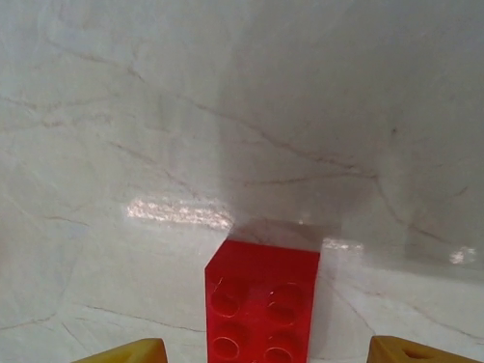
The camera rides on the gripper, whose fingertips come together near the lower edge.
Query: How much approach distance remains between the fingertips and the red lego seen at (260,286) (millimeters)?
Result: ~19 millimeters
